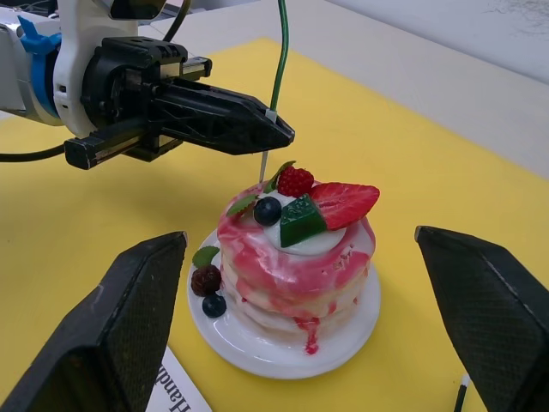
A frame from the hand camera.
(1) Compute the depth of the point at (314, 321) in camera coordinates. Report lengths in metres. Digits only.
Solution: 0.175
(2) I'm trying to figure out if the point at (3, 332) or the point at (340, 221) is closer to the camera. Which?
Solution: point at (340, 221)
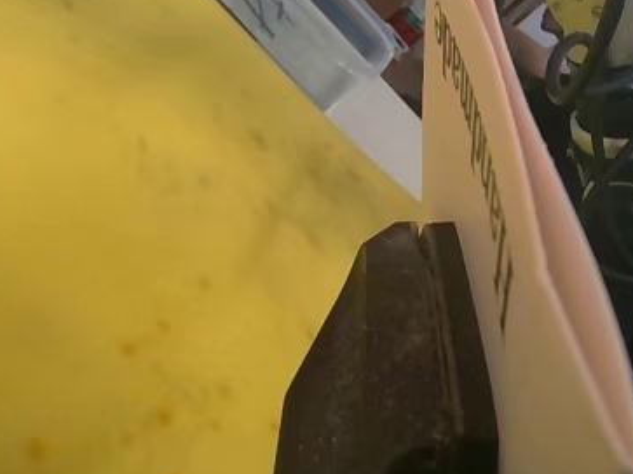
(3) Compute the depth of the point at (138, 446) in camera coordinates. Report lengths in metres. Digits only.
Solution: 0.206
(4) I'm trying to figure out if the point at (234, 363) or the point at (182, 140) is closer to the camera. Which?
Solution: point at (234, 363)
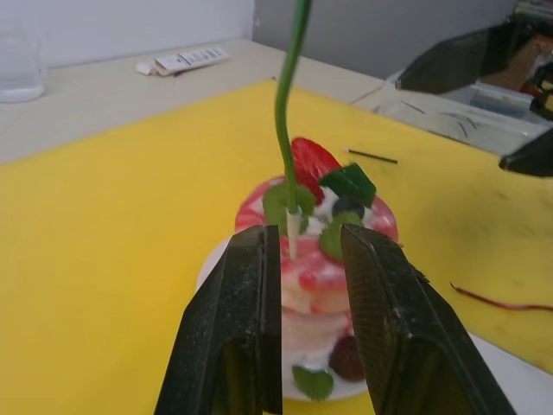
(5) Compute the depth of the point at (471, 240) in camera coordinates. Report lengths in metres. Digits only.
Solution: 0.271
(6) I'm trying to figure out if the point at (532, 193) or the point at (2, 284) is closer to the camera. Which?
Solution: point at (2, 284)
